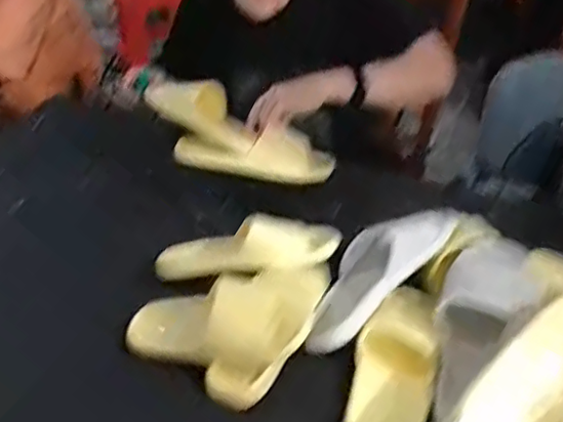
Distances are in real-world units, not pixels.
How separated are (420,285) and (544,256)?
185 millimetres

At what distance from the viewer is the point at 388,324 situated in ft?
2.565

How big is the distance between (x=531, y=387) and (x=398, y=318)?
0.196 metres

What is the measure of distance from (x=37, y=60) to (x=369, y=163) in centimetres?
88.8

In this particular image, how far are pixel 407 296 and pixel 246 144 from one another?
0.361 m

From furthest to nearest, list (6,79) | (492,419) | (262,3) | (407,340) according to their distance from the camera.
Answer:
1. (6,79)
2. (262,3)
3. (407,340)
4. (492,419)

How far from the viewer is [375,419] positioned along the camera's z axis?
0.726 m

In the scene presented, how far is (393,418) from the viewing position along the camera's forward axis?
28.66 inches

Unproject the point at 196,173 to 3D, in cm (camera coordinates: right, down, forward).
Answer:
(-14.1, -6.1, 103.9)

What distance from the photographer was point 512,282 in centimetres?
83.1

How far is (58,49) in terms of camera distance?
5.087 ft

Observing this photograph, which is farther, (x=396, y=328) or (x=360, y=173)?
(x=360, y=173)

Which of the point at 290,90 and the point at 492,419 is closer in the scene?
the point at 492,419

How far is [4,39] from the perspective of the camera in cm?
139.0

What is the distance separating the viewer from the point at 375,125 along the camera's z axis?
1.080 metres

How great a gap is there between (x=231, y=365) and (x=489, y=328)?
31.2 cm

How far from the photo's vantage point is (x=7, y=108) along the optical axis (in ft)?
4.880

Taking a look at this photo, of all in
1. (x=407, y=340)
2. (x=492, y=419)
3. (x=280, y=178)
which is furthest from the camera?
(x=280, y=178)

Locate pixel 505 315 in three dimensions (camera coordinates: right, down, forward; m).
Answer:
(0.261, 0.124, 0.745)

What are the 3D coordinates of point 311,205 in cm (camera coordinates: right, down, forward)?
(5.0, -0.9, 107.7)

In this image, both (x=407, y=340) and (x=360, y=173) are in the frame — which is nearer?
(x=407, y=340)

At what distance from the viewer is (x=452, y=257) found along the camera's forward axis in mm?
857

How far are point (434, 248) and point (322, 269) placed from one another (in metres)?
0.153
